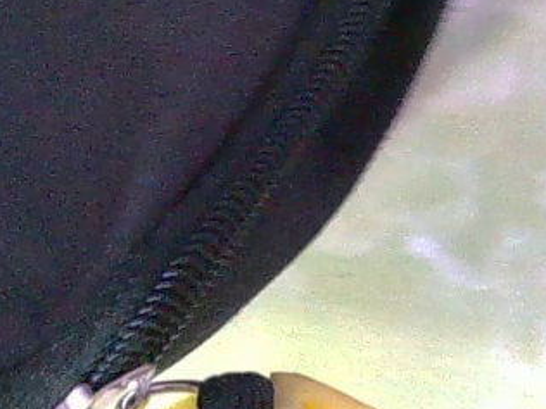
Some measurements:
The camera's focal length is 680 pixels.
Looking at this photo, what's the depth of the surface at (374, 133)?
It's about 0.164 m away.
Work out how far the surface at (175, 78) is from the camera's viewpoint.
It's about 0.144 m away.
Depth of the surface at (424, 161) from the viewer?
Roughly 0.164 m.
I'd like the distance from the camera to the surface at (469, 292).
0.161 m.
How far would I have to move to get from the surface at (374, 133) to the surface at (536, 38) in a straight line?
Somewhere around 0.046 m.
